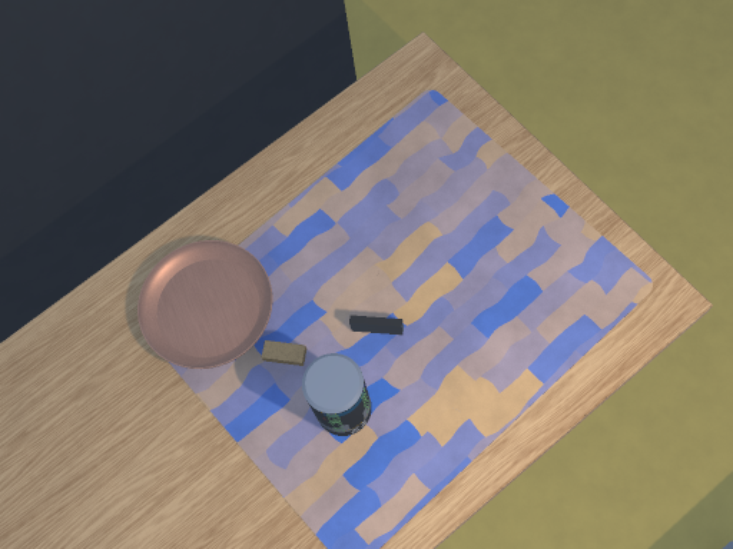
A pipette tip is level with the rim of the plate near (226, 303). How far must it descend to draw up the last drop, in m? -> 0.02
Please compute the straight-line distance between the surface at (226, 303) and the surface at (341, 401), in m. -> 0.25
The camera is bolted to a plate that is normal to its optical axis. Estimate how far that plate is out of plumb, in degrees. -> 68
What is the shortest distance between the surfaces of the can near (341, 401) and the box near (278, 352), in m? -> 0.04
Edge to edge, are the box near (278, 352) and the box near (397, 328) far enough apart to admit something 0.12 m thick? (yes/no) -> no
